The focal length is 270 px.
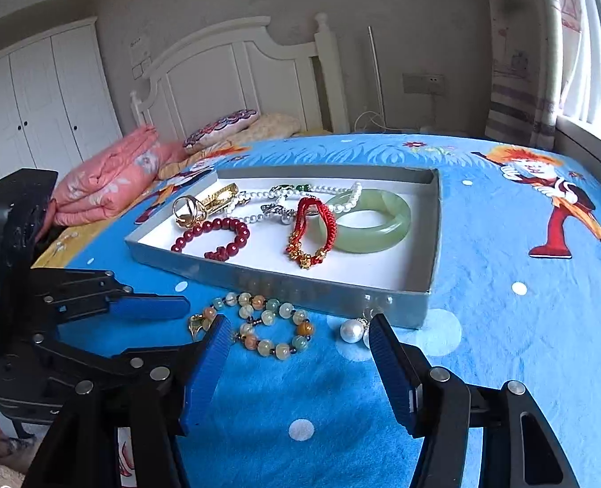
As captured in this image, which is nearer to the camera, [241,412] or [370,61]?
[241,412]

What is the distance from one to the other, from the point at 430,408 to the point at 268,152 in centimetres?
49.5

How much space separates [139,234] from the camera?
268mm

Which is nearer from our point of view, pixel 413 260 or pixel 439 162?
pixel 413 260

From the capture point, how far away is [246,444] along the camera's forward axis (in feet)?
0.354

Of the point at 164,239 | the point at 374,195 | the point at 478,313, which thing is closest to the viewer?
the point at 478,313

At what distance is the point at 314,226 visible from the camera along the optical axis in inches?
9.80

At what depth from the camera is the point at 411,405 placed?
6.5 centimetres

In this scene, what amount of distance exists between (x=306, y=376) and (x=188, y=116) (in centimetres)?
171.7

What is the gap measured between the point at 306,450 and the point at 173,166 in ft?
4.106

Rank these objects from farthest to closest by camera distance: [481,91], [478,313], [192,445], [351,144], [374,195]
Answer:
[481,91]
[351,144]
[374,195]
[478,313]
[192,445]

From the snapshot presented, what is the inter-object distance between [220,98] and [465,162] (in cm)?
136.0

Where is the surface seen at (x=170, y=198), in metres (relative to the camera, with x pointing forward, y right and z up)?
(0.416, -0.215, 0.077)

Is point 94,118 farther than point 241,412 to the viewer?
Yes

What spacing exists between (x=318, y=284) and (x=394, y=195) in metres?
0.125

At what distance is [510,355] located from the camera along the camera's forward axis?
11.1cm

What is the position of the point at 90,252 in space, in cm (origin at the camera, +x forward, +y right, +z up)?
(33.3, -32.4, -1.0)

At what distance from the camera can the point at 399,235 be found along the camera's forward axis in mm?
199

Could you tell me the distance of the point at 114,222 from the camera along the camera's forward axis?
1.314ft

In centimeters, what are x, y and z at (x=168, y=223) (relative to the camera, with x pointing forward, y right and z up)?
(30.4, -15.9, 2.6)

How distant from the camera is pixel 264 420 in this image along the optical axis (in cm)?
11.8

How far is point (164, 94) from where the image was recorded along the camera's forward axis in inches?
55.90

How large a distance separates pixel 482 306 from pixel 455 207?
125 millimetres
